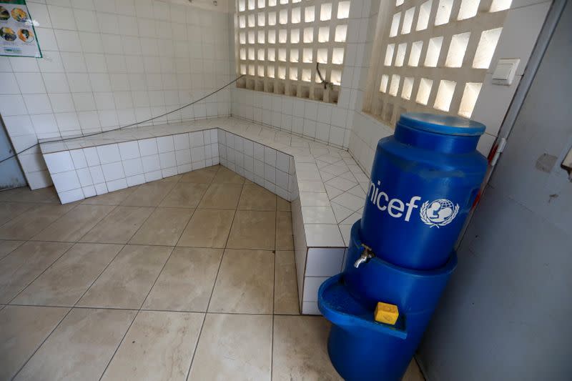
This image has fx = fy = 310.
> Checking: how far is the blue tank stand from my camera right now? (Unit: millimeters)
1302 mm, roughly.
> Can you tell how far the blue lid is from the camera? (Unit: millimeters)
Roughly 1071 mm.
> How far is the blue lid at (442, 124) located from the blue water tank at (422, 189)? (Unit: millimeters)
Around 238 mm.
> Please determine whether the spot at pixel (425, 166) is closer to the camera than the spot at pixel (357, 304).
Yes.
> Give the depth of the blue water tank relative to the camera. (Unit: millimeters)
1063 mm.
